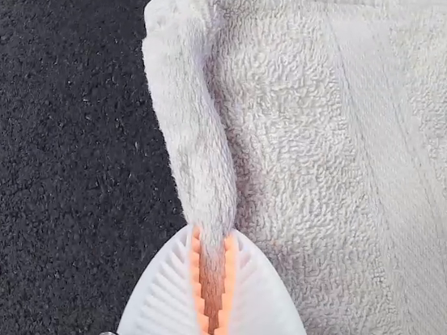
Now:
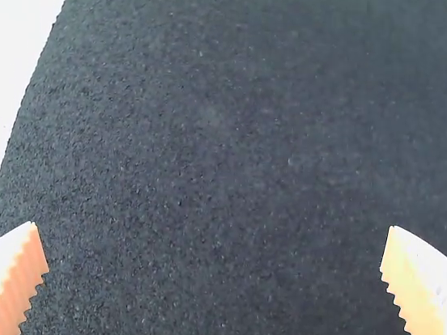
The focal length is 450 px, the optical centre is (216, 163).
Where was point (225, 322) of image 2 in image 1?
out of view
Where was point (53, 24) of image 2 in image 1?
out of view
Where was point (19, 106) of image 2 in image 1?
out of view
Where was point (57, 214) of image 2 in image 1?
out of view
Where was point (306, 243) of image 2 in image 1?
out of view
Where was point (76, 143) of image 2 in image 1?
out of view
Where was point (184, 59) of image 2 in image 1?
out of view
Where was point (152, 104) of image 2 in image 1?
out of view
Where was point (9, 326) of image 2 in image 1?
on the gripper
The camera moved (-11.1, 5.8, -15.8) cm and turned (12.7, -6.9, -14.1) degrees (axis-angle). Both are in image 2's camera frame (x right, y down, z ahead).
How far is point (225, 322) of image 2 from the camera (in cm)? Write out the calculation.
In image 1: out of view, so can't triangulate
Depth ≈ 20.4 cm
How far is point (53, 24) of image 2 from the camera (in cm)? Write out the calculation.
In image 1: out of view, so can't triangulate
Depth ≈ 31.1 cm
